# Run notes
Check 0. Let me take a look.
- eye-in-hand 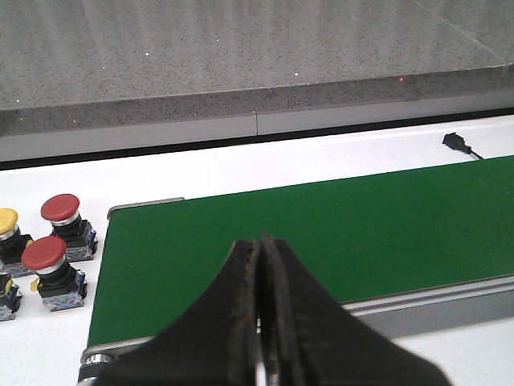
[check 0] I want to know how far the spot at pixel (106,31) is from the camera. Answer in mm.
740 millimeters.
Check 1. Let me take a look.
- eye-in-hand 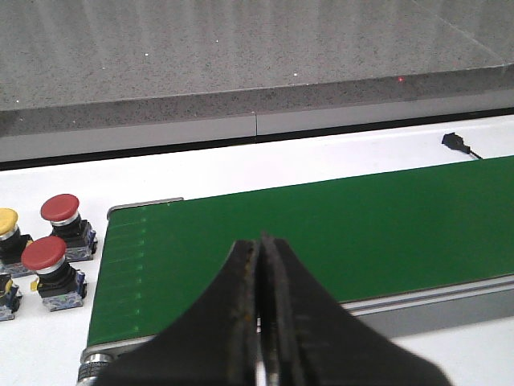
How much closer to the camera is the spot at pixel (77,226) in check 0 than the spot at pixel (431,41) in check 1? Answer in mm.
234 millimeters.
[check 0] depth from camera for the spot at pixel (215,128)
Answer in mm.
598 millimeters.
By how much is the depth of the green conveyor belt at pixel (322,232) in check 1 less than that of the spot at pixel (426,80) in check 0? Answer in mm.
201 millimeters.
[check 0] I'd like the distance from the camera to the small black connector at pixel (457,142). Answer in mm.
581 millimeters.
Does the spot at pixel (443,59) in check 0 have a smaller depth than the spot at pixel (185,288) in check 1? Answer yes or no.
No.
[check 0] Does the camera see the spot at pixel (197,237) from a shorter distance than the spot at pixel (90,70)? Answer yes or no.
Yes.
